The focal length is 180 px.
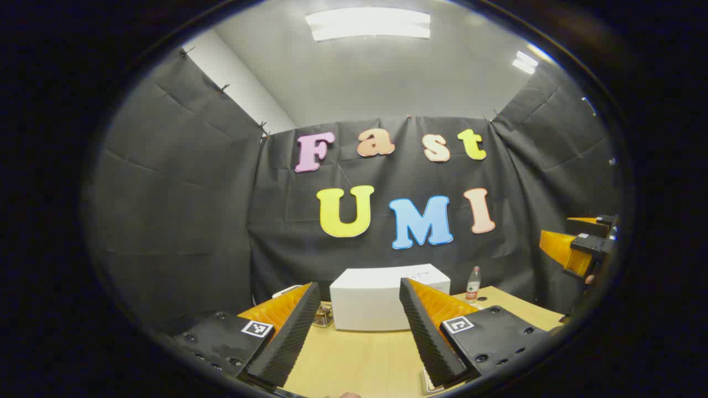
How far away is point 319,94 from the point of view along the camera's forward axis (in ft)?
7.30

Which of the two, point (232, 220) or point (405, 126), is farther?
point (405, 126)

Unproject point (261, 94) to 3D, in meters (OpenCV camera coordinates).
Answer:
(-1.387, -1.817, 1.883)

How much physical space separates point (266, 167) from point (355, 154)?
679 millimetres

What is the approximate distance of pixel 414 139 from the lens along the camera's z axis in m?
1.16

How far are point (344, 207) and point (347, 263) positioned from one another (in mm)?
386

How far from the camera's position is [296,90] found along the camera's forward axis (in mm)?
2112

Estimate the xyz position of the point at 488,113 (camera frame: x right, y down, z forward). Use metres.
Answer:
(2.205, -1.674, 1.931)

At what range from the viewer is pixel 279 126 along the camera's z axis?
237.3 centimetres

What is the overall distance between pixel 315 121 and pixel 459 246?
10.153ft

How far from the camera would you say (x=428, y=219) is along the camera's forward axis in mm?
984

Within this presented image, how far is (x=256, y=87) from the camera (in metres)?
1.74

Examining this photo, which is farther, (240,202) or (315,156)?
(315,156)

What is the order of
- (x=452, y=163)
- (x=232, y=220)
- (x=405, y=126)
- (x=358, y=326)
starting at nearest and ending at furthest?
(x=358, y=326), (x=232, y=220), (x=452, y=163), (x=405, y=126)

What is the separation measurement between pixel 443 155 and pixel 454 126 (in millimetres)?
386

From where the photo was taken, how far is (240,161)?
1023mm

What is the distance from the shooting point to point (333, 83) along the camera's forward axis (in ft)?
6.60

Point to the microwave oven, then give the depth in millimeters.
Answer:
[386,301], 550 millimeters
